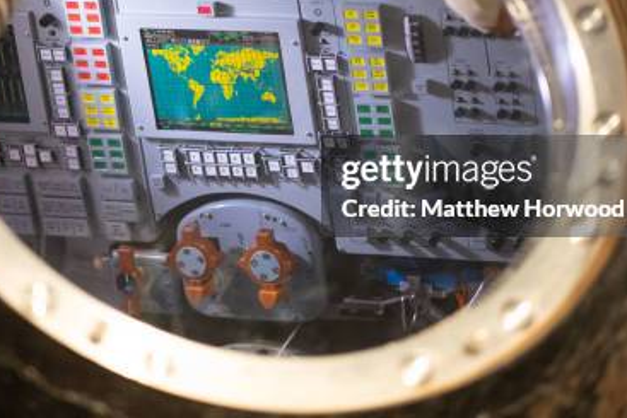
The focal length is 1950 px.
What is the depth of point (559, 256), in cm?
164.7
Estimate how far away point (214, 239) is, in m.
2.839
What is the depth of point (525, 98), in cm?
271.6
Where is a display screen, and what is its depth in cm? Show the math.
Location: (217, 81)
Opposite edges: (144, 57), (287, 99)
Apparent size = √((287 - 144)² + (99 - 57)²) = 149 px
Real size ≈ 21.5 cm
Depth = focal length · real size / apparent size = 1950 · 21.5 / 149 = 281.4 cm
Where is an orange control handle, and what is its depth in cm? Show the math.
Location: (269, 268)
Opposite edges: (263, 229), (274, 307)
Apparent size = √((274 - 263)² + (307 - 229)²) = 79 px
Real size ≈ 11.4 cm
Depth = focal length · real size / apparent size = 1950 · 11.4 / 79 = 281.4 cm
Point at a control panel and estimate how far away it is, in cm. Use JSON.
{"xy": [234, 115], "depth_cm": 282.7}
